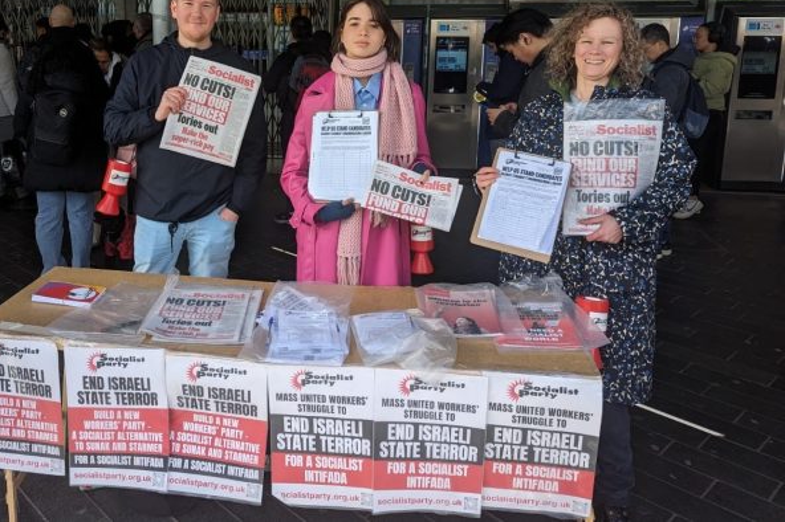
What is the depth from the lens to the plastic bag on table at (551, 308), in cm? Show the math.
Edge pixels: (497, 340), (609, 340)
Actual size across the view ≈ 30.9 cm
Apparent size = 609 - 497 = 112 px
Focal length ≈ 740 px
Depth = focal length · actual size / apparent size = 740 · 30.9 / 112 = 204.2 cm
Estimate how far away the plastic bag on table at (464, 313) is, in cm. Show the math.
Edge pixels: (418, 307), (497, 307)
Actual size across the view ≈ 23.2 cm
Apparent size = 497 - 418 = 79 px
Depth = focal length · actual size / apparent size = 740 · 23.2 / 79 = 217.3 cm
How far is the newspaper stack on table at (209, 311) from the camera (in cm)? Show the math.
Edge pixels: (151, 307), (254, 321)
Actual size across the view ≈ 29.5 cm
Apparent size = √((254 - 151)² + (321 - 307)²) = 104 px
Depth = focal length · actual size / apparent size = 740 · 29.5 / 104 = 209.9 cm
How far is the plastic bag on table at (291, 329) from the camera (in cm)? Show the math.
Edge pixels: (244, 346), (349, 346)
Actual size across the view ≈ 28.0 cm
Apparent size = 349 - 244 = 105 px
Depth = focal length · actual size / apparent size = 740 · 28.0 / 105 = 197.3 cm
